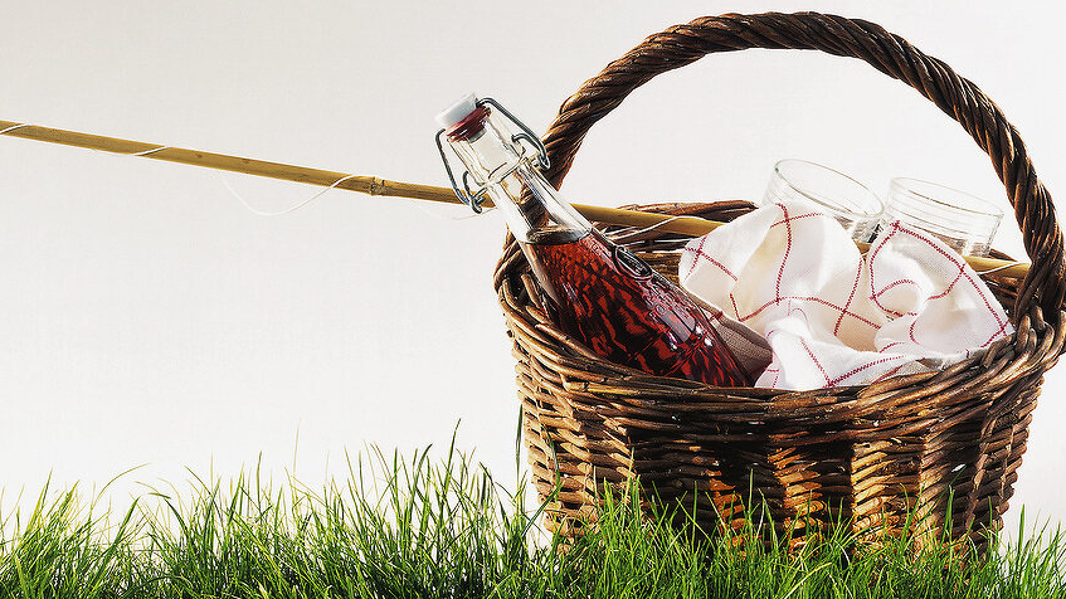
Operator: Which one is more in the foreground, the wicker basket or the white cloth napkin? Tell me briefly.
Robot: That would be the wicker basket.
Operator: Along the viewing direction, how far away is the glass bottle? Tell me briefly.
Robot: It's roughly 1.149 metres from the lens.
Operator: So how far away from us is the woven wicker basket handle in this picture? Tell me briefly.
Robot: The camera is 1.107 metres from the woven wicker basket handle.
Operator: Is the separation between the surface at (422, 598) and the camera under 2.4 metres? Yes or no?
Robot: yes
Operator: How far is the surface at (955, 327) from where the picture was taken? Tell me briefly.
Robot: 1.141 metres or so.
Operator: How far apart are the white cloth napkin at (836, 298) and the woven wicker basket handle at (876, 54) in real space, point to point? Tell me briefly.
Robot: Somewhere around 0.172 metres.
Operator: Could you estimate how far the surface at (678, 582) is from the camera? Tell me briefly.
Robot: Looks like 0.990 metres.
Operator: What's the z-distance of the surface at (908, 511) from the camera? Tell me briefly.
Robot: About 1.062 metres from the camera.
